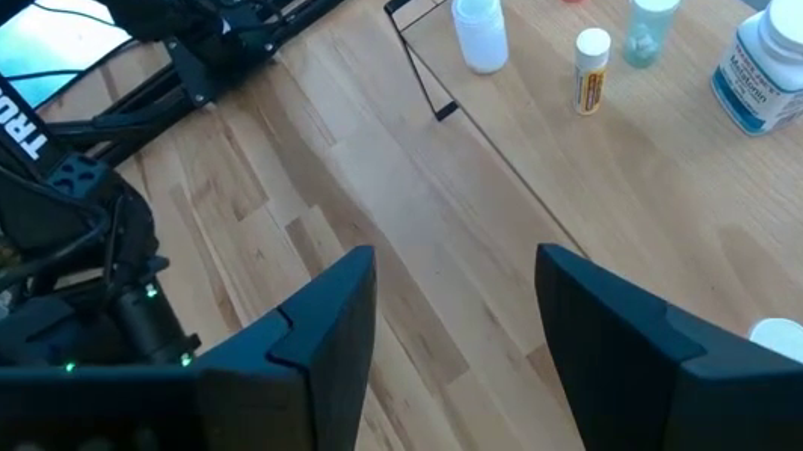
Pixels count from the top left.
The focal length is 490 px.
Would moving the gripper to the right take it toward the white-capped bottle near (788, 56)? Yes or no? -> Yes.
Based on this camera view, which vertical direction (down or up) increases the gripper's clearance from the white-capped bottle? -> Down.
